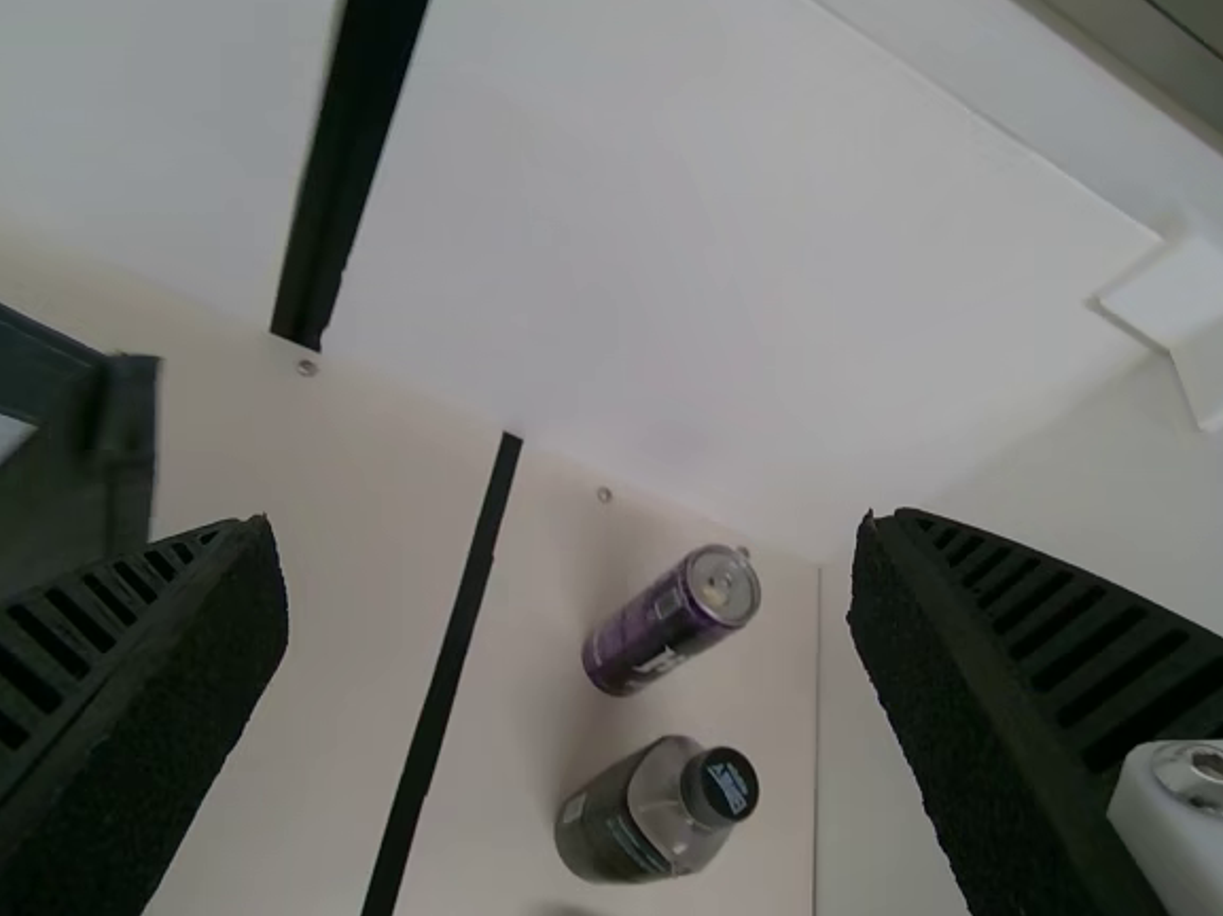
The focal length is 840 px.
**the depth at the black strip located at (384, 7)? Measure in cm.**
42.2

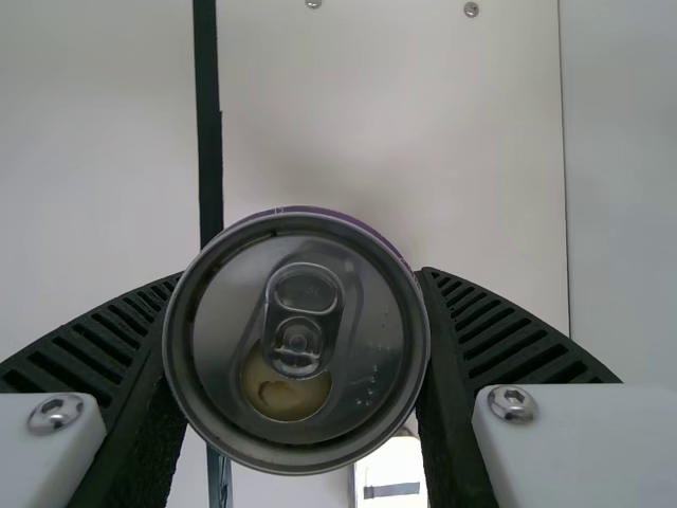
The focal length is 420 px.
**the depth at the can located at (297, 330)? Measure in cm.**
8.2

